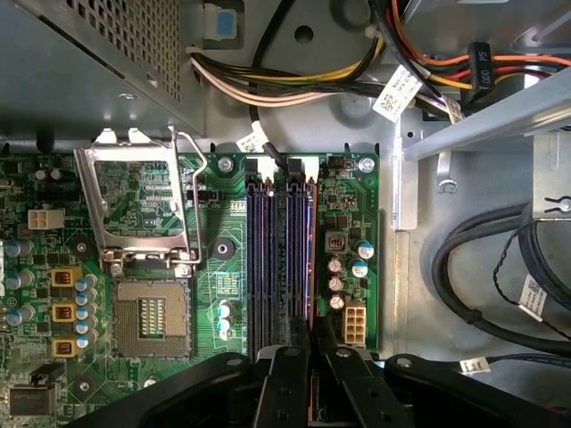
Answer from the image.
Poking the ram at pixel (311, 259) so it drifts away from the open processor socket at pixel (153, 316): left or right side, as the camera sees it?
left
Is the open processor socket at pixel (153, 316) lost if only the left half of the frame is kept?
no
